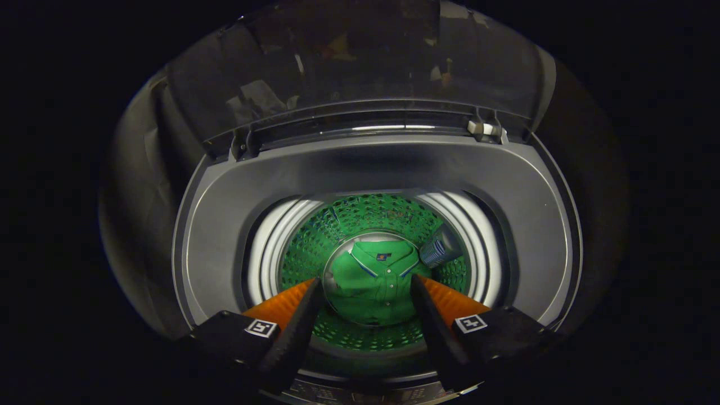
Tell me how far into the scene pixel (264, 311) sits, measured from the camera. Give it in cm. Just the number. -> 7.8
